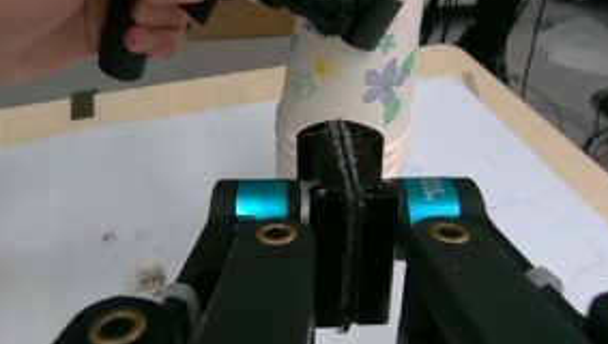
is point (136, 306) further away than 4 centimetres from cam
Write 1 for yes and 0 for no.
1
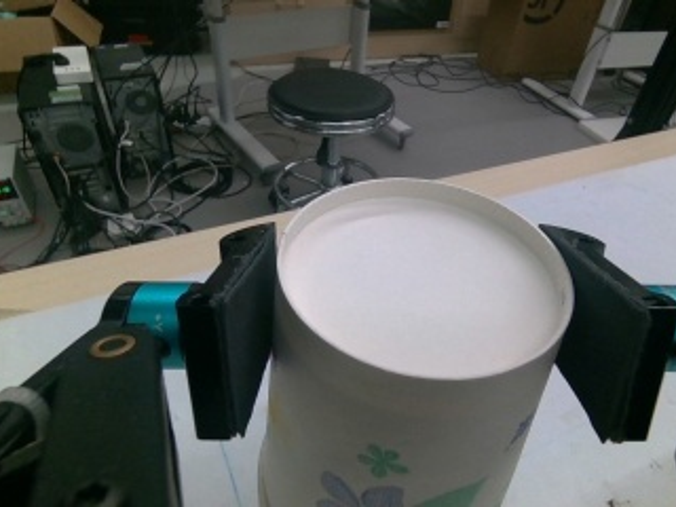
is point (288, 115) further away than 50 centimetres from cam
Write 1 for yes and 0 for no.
1
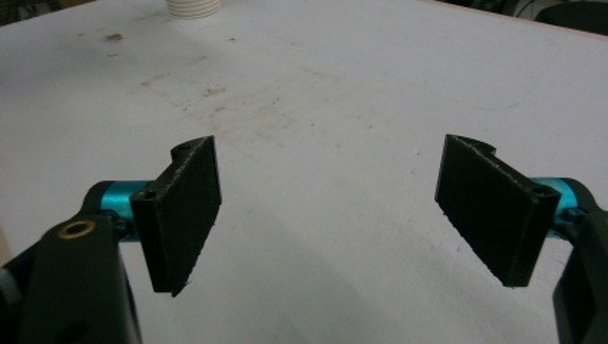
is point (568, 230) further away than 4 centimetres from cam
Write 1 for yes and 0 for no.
1
